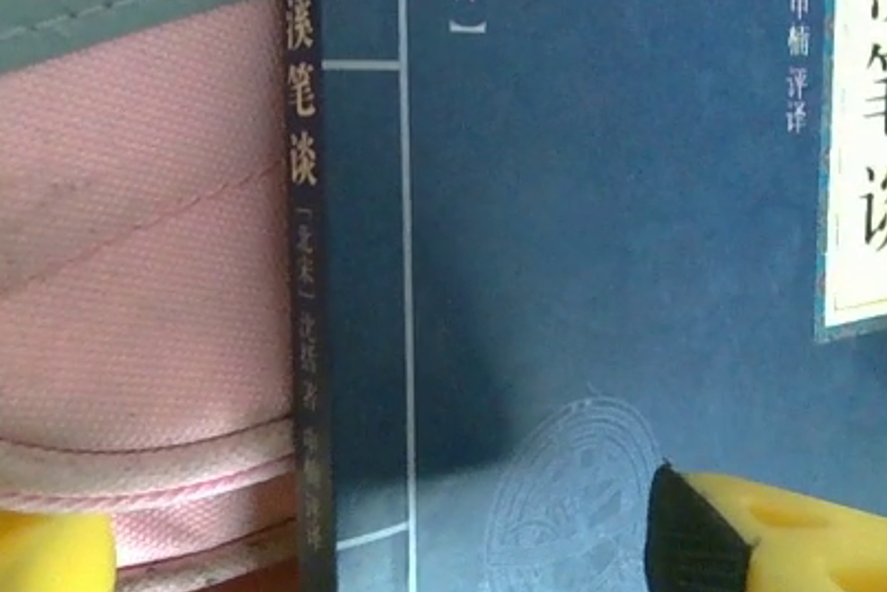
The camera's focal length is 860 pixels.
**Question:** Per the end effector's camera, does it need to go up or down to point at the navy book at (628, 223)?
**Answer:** up

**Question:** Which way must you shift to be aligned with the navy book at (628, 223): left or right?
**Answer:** right

